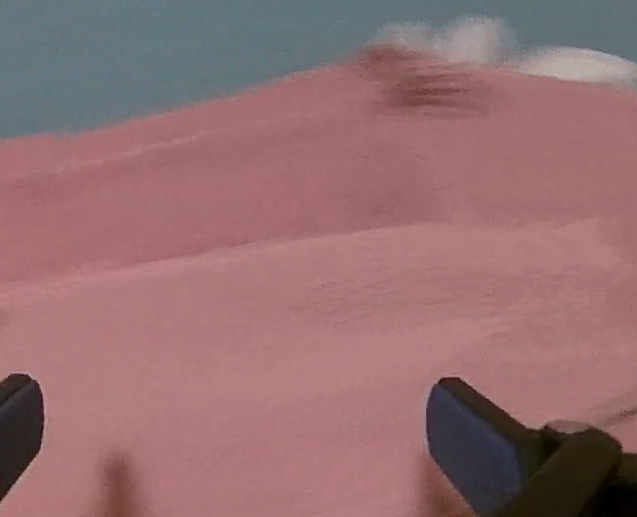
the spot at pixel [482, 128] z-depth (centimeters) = 27
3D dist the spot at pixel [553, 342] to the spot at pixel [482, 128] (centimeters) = 9
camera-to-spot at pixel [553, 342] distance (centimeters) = 24
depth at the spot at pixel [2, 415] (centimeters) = 11
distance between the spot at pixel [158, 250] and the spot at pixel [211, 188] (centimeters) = 3
